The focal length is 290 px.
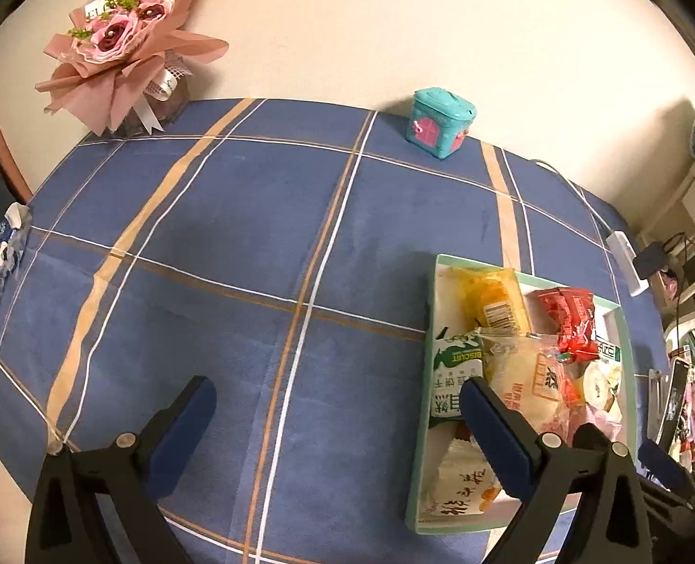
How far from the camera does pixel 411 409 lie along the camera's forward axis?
20.6 centimetres

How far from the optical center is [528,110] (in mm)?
357

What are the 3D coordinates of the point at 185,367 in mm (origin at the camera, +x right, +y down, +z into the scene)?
(-131, 69, 202)

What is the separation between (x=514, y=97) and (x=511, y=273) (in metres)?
0.350

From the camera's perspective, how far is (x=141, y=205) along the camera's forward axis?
0.934 ft

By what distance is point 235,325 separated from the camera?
226 mm

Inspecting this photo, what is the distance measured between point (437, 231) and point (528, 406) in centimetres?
20.7

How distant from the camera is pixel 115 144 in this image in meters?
0.361

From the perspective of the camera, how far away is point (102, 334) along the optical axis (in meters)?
0.201

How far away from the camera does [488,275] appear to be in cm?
22.6

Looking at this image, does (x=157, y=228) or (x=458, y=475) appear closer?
(x=458, y=475)

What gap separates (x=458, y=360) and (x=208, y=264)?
0.232 metres

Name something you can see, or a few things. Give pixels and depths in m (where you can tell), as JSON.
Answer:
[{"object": "teal toy box", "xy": [441, 121], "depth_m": 0.328}, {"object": "pink bouquet", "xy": [125, 48]}, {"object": "tray", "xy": [449, 302], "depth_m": 0.246}]

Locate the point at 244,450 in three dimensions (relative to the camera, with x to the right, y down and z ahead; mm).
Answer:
(-75, 123, 176)

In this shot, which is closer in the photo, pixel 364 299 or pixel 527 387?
pixel 527 387

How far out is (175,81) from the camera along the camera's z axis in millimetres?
290

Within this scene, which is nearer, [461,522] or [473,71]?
[461,522]

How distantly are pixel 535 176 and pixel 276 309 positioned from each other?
0.472 metres
